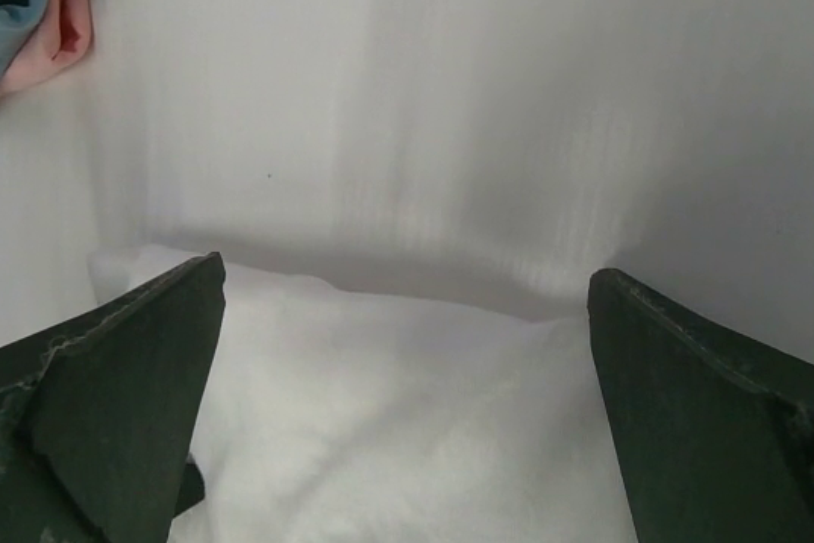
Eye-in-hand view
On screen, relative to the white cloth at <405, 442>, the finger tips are higher.
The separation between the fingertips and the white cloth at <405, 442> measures 5.0 centimeters.
